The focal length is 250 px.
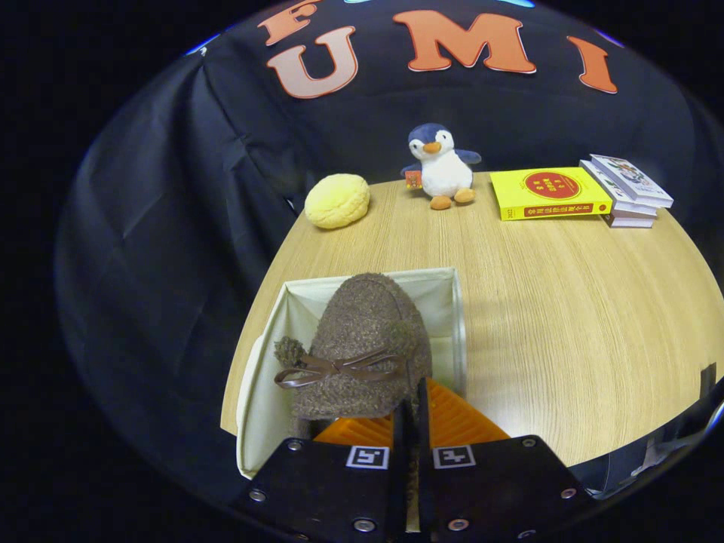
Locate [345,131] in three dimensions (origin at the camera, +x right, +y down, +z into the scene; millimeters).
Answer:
(-80, -537, 711)

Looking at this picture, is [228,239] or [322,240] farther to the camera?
[228,239]

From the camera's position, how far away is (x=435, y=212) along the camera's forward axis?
1.715ft

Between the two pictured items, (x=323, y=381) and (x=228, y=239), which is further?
(x=228, y=239)

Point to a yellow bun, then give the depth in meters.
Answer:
[337,200], 0.542 meters

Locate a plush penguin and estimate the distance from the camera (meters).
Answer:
(442, 167), 0.480 meters

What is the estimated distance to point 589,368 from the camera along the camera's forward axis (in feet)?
0.66

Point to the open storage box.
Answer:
[448,291]

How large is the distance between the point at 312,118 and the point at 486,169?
24.42 inches

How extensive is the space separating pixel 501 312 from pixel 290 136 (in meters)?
0.94

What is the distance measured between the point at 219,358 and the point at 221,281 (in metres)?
0.33

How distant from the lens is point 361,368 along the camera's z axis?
11.8 centimetres

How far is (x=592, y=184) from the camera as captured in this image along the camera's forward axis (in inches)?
13.23

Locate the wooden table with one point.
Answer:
[584, 317]

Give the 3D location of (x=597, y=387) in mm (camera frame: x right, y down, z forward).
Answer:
(304, 180, 178)

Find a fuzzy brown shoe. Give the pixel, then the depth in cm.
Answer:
[366,339], 13.5 cm

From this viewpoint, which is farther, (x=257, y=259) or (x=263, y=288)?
(x=257, y=259)

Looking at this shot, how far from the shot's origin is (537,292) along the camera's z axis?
1.029 feet

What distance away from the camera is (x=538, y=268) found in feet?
1.11

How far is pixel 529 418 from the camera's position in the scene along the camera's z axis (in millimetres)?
204

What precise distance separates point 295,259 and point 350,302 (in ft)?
1.51

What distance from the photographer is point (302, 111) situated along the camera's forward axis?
668 mm
